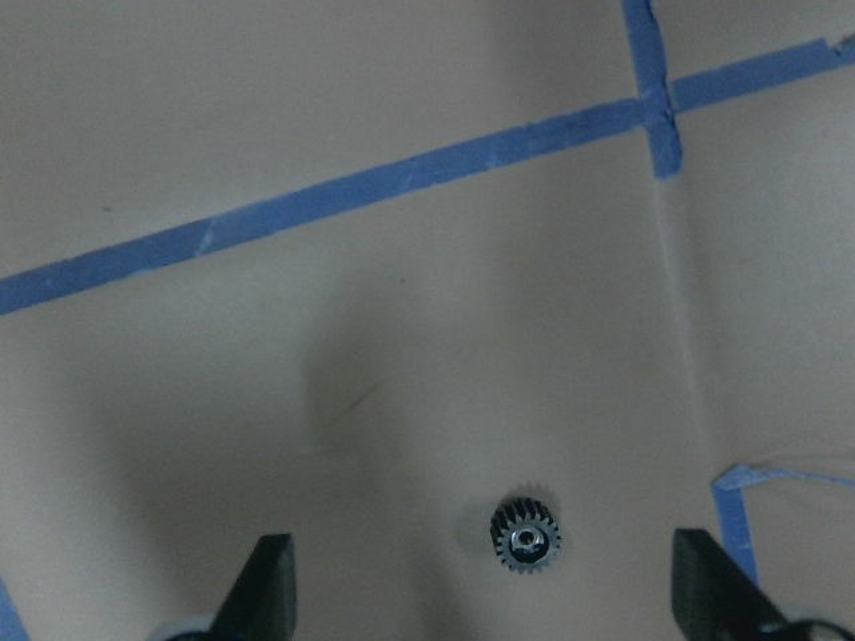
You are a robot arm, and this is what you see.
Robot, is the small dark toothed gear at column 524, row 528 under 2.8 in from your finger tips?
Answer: yep
